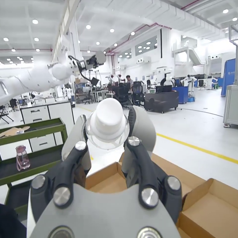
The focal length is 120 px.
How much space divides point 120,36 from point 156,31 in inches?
74.66

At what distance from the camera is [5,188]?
1260mm

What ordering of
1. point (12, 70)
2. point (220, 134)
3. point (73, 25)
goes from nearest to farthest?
point (220, 134) → point (73, 25) → point (12, 70)

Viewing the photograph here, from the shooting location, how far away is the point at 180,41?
5754 mm

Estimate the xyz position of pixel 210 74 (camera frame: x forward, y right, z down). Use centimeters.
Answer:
(557.3, 436.8, -212.0)

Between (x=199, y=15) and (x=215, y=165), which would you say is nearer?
(x=215, y=165)

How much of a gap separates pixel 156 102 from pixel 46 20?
5.385 meters

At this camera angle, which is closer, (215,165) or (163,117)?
(215,165)

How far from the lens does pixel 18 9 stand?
3.355 meters

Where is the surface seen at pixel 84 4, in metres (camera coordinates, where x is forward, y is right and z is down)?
(3.376, -1.096, -3.642)

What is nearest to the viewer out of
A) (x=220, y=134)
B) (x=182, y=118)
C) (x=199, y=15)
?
(x=220, y=134)

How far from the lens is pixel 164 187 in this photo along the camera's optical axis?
0.069 meters

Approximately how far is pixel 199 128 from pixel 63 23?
5.606 meters

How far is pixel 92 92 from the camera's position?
6.167 metres

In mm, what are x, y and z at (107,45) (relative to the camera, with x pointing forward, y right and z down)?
(6756, -690, -4364)

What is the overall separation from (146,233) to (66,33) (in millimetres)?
6077

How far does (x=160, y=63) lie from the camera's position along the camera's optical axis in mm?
6047

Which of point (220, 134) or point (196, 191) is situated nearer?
point (196, 191)

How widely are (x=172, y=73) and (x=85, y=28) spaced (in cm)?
442.7

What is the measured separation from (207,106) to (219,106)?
31.6 centimetres

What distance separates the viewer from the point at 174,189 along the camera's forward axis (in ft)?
0.221

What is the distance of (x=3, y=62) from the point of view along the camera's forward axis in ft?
18.824

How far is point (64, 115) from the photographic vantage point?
6.258ft
